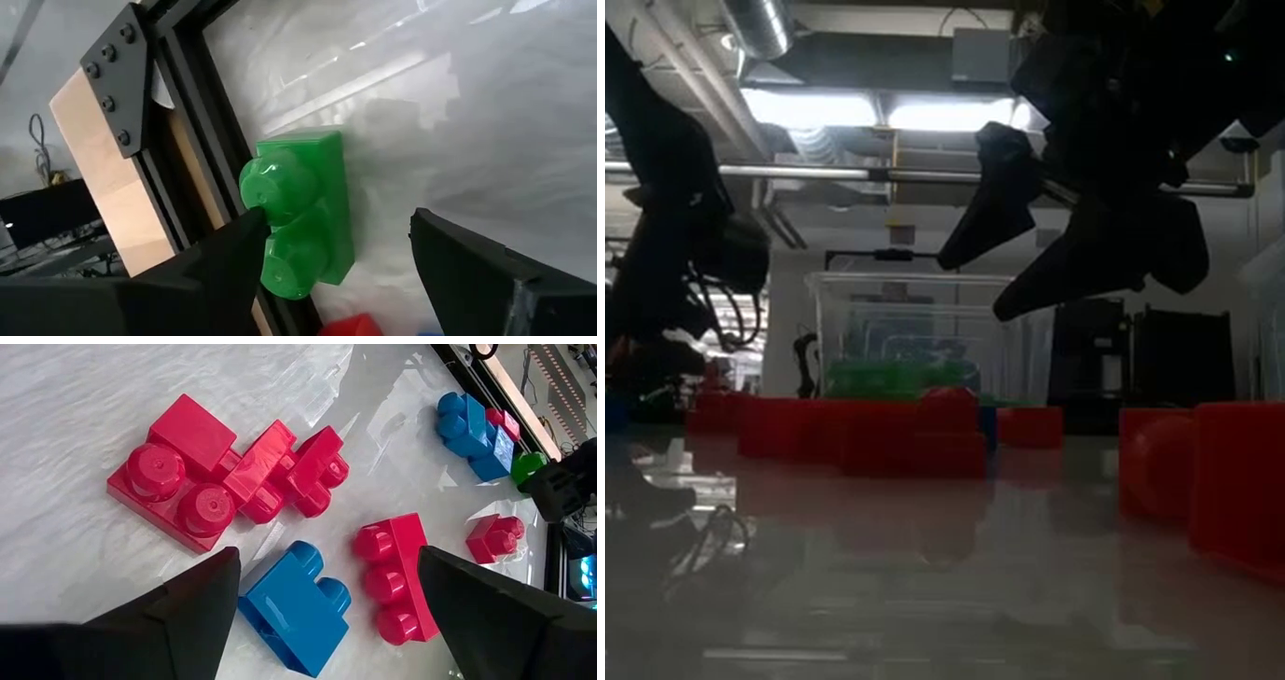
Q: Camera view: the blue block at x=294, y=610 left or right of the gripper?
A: left
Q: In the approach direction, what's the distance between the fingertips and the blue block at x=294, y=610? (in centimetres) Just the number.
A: 4.6
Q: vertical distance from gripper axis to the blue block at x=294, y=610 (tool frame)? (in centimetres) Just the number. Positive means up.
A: -5.6
